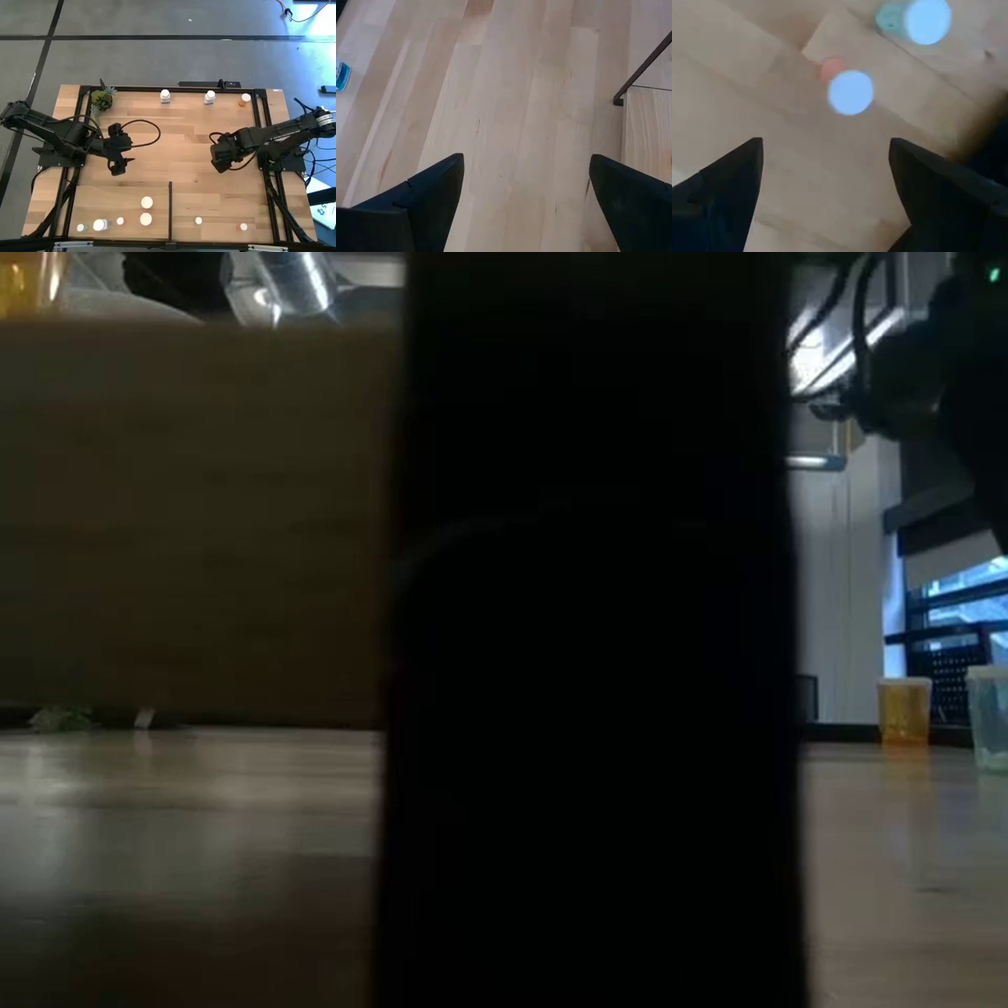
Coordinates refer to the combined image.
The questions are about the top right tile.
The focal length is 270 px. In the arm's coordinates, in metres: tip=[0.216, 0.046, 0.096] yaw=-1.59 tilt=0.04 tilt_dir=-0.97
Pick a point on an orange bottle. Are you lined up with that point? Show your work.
Orange bottle: pixel (847, 88)
Spot straight below the gripper: (816, 77)
Gap right in the picture ≈ 0.014 m
Gap up in the picture ≈ 0.008 m (as if seen from straight overhead; perspective puts the point's pixel below the landing spot)
Picture right, in the arm's axes = (cos(yaw), sin(yaw)) = (cos(-1.59), sin(-1.59)) = (-0.019, -1.000)
Picture up, in the arm's axes = (-sin(yaw), cos(yaw)) = (1.000, -0.019)
Move = gap right × picture right + gap up × picture up = 0.014 × (-0.019, -1.000) + 0.008 × (1.000, -0.019) = (0.008, -0.014) m
Goal = tip + move = (0.216, 0.046) + (0.008, -0.014) = (0.224, 0.032) m
Length of the move = √(0.008² + (-0.014)²) = 0.016 m
Lined up (within 0.02 m)? 0.016 < 0.02, so yes
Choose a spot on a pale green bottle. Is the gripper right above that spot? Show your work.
Pale green bottle: pixel (917, 18)
Spot straight below the gripper: (816, 77)
Gap right in the picture ≈ 0.048 m
Gap up in the picture ≈ 0.047 m
Picture right, in the arm's axes = (cos(yaw), sin(yaw)) = (cos(-1.59), sin(-1.59)) = (-0.019, -1.000)
Picture up, in the arm's axes = (-sin(yaw), cos(yaw)) = (1.000, -0.019)
Move = gap right × picture right + gap up × picture up = 0.048 × (-0.019, -1.000) + 0.047 × (1.000, -0.019) = (0.046, -0.049) m
Goal = tip + move = (0.216, 0.046) + (0.046, -0.049) = (0.262, -0.003) m
Length of the move = √(0.046² + (-0.049)²) = 0.067 m
Lined up (within 0.02 m)? 0.067 ≥ 0.02, so no
